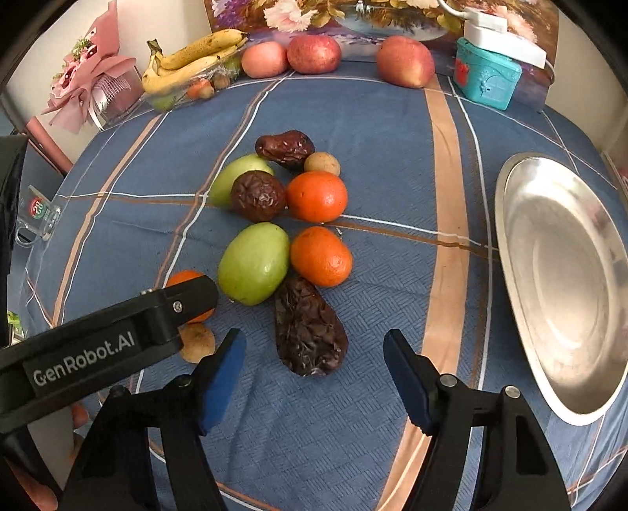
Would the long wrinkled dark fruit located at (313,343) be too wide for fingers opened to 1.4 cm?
yes
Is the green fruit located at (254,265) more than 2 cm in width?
yes
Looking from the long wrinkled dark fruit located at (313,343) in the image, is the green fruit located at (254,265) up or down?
up
